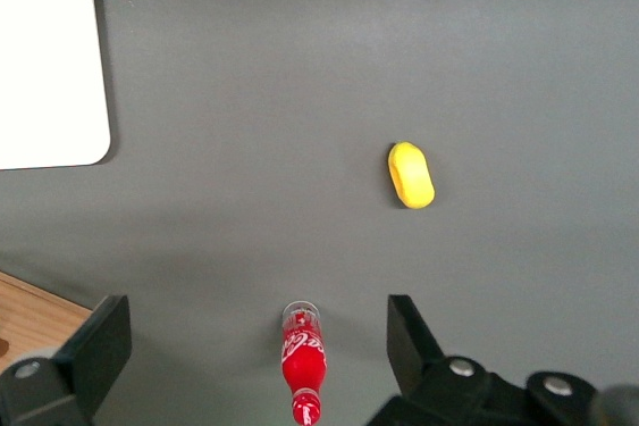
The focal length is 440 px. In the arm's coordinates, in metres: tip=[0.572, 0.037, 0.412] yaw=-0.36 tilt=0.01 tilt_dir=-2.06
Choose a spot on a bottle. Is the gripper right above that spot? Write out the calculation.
Bottle: at (302, 364)
Where the gripper would land: (275, 149)
Gap right in the image ≈ 0.026 m
Gap up in the image ≈ -0.226 m
Image right, in the arm's axes = (cos(yaw), sin(yaw)) = (cos(-0.36), sin(-0.36)) = (0.936, -0.352)
Image up, in the arm's axes = (-sin(yaw), cos(yaw)) = (0.352, 0.936)
Move = gap right · image right + gap up · image up = 0.026 · (0.936, -0.352) + (-0.226) · (0.352, 0.936) = (-0.055, -0.221) m
Goal = tip + move = (0.572, 0.037) + (-0.055, -0.221) = (0.517, -0.184) m
Distance to move = √((-0.055)² + (-0.221)²) = 0.228 m
Lined up (within 0.02 m)? 0.228 ≥ 0.02, so no
